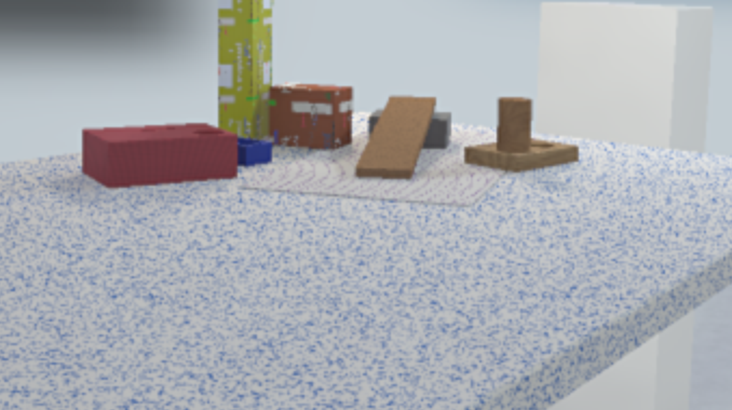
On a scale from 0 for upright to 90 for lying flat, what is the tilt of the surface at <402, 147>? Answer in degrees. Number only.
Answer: 80
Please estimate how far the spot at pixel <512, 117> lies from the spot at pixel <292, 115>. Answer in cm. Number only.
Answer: 25.2
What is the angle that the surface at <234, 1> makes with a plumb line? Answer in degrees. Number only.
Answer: 0
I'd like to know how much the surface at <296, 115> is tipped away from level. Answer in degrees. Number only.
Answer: 90
